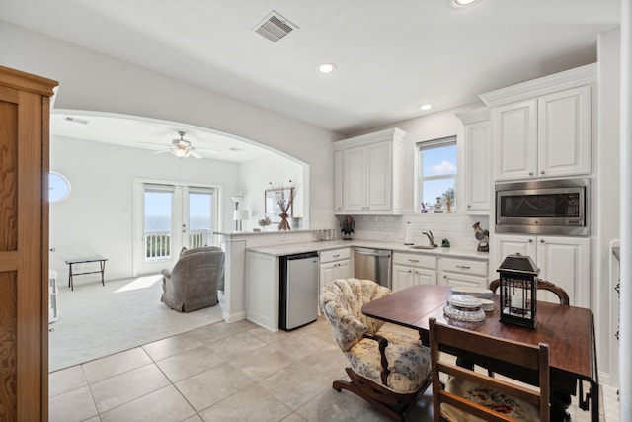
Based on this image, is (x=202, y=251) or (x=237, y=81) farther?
(x=202, y=251)

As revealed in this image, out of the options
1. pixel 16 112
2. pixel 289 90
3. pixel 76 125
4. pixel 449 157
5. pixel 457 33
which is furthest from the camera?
pixel 76 125

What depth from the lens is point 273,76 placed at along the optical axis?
3.09 meters

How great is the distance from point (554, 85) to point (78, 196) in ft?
24.8

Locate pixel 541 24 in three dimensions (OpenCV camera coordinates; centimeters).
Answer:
(173, -143, 222)

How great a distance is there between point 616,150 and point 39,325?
153 inches

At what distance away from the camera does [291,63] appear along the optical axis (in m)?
2.82

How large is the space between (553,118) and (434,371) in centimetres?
272

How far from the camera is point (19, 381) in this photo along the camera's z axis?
1247 mm

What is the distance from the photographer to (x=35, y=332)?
50.4 inches

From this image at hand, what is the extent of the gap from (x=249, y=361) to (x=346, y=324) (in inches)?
53.6

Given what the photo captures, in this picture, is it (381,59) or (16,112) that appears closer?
(16,112)

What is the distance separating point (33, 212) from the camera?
1283 millimetres

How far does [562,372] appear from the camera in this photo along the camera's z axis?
3.66 ft

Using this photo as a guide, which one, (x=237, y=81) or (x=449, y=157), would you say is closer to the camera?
(x=237, y=81)

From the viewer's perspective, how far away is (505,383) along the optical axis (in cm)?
115

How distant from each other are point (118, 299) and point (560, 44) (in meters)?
6.38

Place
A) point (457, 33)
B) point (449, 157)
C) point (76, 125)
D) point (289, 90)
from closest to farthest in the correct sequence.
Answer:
point (457, 33)
point (289, 90)
point (449, 157)
point (76, 125)

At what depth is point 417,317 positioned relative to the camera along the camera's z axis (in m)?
1.65

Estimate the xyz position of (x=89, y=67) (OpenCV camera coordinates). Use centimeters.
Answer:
(-201, -127, 256)

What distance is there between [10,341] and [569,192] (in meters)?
3.95

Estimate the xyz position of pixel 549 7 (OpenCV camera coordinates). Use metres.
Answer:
(1.65, -1.44, 2.04)

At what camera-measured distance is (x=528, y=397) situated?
3.60 ft
